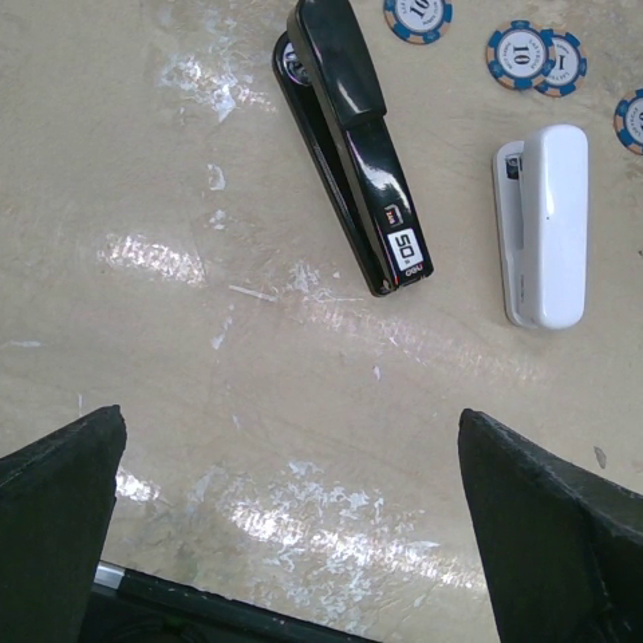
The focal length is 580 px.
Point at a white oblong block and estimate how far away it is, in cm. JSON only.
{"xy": [545, 221], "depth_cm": 28.9}
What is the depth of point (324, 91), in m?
0.264
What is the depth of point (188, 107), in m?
0.309
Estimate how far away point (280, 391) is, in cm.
31.6
